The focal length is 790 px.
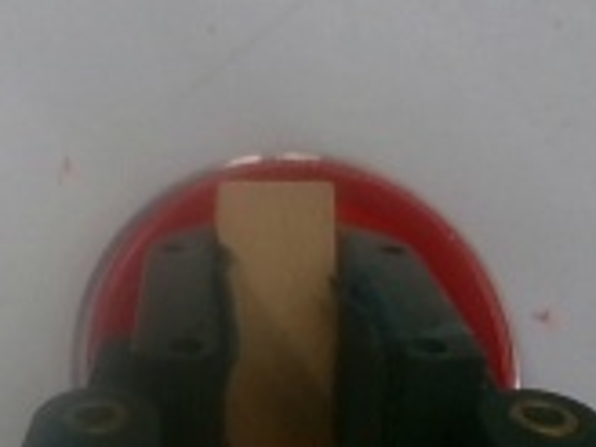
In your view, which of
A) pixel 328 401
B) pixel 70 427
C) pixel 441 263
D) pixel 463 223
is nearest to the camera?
pixel 70 427

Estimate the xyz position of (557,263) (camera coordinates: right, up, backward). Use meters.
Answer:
(0.053, -0.009, -0.171)

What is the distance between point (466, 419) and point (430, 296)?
0.68 inches

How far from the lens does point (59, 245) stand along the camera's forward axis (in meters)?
0.152

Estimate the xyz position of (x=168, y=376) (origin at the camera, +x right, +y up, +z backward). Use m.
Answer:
(-0.013, -0.015, -0.077)

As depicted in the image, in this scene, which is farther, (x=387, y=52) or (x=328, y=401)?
(x=387, y=52)

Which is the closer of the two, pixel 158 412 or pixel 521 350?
pixel 158 412

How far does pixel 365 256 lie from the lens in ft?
0.324

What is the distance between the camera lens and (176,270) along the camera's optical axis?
95 mm

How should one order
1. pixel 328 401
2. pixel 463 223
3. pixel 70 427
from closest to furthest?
pixel 70 427, pixel 328 401, pixel 463 223

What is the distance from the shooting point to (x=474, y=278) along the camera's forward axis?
149 millimetres

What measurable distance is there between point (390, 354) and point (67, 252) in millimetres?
91

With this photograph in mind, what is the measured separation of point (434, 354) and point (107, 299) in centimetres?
7.3

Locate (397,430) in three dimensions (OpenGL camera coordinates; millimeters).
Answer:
(10, -20, -78)

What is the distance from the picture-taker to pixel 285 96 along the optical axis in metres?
0.173

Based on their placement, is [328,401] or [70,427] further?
[328,401]

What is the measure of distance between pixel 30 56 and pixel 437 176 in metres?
0.090

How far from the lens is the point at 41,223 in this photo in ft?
0.502

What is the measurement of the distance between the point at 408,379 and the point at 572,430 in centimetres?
1.5

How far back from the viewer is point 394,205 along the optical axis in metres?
0.152

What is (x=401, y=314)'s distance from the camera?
3.36 inches

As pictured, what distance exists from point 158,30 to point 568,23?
0.094m

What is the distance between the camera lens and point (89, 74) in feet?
0.544
